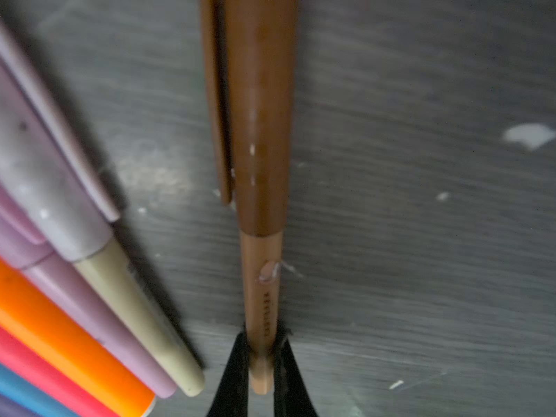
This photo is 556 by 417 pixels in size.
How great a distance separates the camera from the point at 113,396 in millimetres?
90

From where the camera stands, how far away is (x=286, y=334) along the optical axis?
9.5 cm

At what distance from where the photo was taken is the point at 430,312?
0.095 m

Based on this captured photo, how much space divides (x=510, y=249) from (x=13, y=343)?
170mm

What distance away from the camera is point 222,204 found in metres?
0.067

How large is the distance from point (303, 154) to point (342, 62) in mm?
21

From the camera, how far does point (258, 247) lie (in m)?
0.061

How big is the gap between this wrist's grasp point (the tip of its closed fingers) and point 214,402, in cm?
3.2

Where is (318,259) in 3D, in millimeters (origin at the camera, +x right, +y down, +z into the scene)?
(13, 16, 79)

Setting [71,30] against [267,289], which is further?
[267,289]

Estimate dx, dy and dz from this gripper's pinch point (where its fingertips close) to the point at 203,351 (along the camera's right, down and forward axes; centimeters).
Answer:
(-2.5, 0.8, 0.7)

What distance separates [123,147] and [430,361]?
0.145 m

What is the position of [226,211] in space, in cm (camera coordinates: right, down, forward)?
(-1.6, 0.1, 6.9)

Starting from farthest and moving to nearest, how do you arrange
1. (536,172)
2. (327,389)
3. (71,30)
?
1. (327,389)
2. (536,172)
3. (71,30)

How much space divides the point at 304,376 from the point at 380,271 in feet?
0.220

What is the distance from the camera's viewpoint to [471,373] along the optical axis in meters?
0.117

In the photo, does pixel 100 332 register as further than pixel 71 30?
Yes

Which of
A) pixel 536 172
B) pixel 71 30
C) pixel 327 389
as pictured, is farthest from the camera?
pixel 327 389

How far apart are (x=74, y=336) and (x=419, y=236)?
0.399 ft

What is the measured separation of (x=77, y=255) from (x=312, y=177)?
66mm

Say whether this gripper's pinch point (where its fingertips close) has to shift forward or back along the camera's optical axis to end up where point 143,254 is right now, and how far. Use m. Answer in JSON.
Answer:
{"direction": "back", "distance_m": 0.019}

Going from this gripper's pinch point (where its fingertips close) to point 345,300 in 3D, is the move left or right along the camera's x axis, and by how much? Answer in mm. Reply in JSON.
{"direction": "right", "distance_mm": 33}

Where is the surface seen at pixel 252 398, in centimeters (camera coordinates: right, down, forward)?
(-1.4, 9.4, 12.2)

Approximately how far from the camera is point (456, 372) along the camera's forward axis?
116 mm

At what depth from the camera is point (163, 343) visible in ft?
0.272

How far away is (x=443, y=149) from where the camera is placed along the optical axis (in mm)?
64

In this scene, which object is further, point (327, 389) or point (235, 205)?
point (327, 389)
